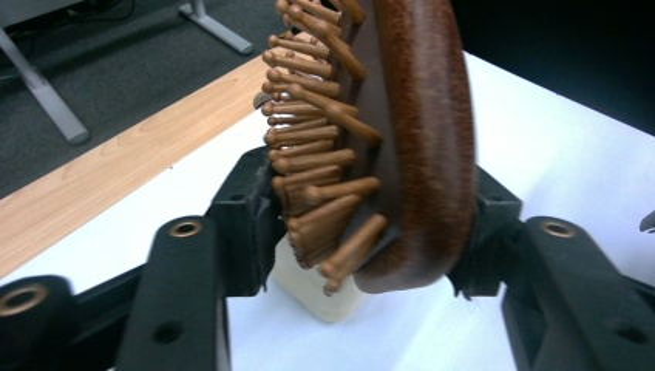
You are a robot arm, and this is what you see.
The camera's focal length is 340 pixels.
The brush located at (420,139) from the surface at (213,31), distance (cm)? distance from the brush located at (420,139) to the surface at (213,31) is roughly 174.1 centimeters
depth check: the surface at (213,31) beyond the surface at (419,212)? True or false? true
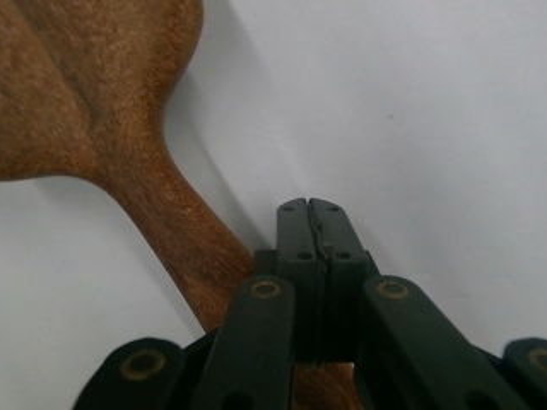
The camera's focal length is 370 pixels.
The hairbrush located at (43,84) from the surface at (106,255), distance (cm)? distance from the hairbrush located at (43,84) to the surface at (106,255) is roughly 5.6 centimeters
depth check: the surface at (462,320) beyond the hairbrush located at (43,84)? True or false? true
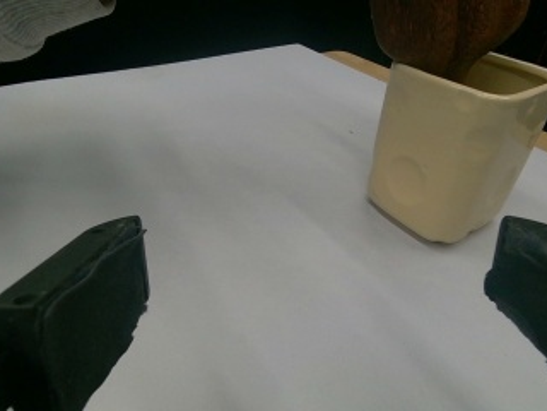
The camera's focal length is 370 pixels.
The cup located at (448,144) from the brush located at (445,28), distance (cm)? distance from the cup located at (448,144) to the brush located at (445,28) is roughly 6.4 centimeters
